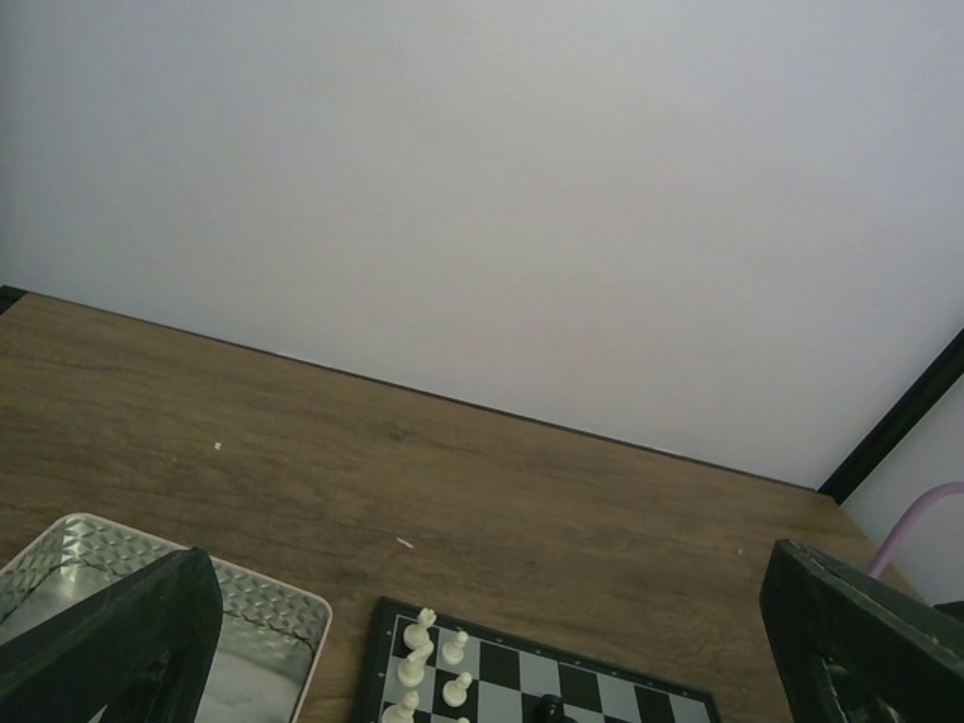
Looking down the gripper's axis, the fingertips are behind the pinkish tin located at <264, 618> by 20 centimetres.
The TCP must translate sideways to align with the pinkish tin located at <264, 618>, by 14 centimetres left.
For the fingers to point right at the pinkish tin located at <264, 618>, the wrist-cam view says move down.
